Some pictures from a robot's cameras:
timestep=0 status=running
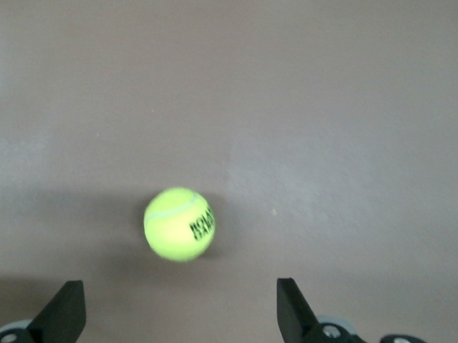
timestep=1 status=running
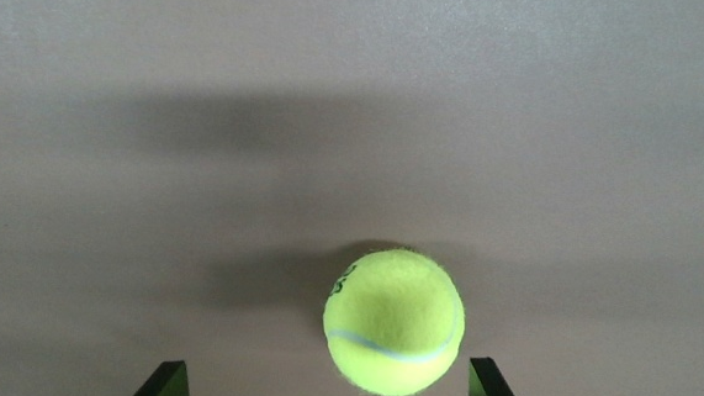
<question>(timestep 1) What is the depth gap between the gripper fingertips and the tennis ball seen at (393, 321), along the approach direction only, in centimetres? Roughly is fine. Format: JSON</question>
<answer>{"answer_cm": 4}</answer>
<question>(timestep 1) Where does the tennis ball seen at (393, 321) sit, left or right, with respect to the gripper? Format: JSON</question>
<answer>{"answer": "right"}</answer>
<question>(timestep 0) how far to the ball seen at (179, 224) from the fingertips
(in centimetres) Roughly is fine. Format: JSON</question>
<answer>{"answer_cm": 13}</answer>
